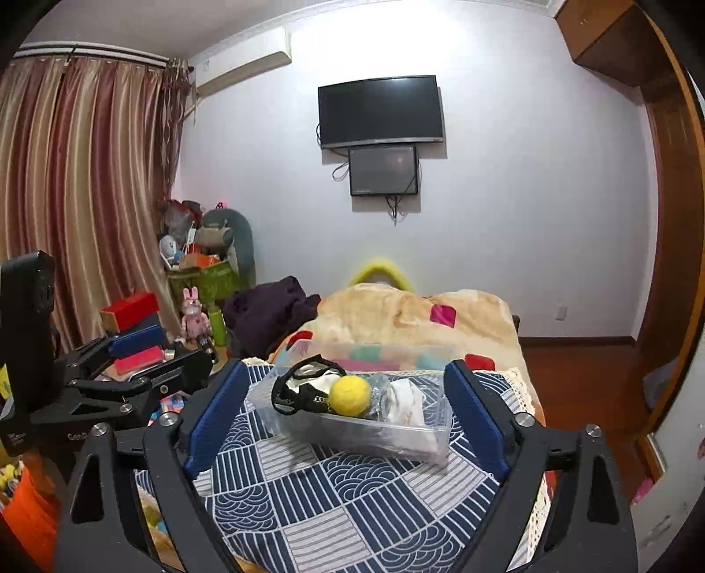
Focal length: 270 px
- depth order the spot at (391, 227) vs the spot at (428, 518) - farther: The spot at (391, 227)
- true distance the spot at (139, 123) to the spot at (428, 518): 2.46 m
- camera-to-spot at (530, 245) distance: 1.37 m
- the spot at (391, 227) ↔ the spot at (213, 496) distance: 1.57 m
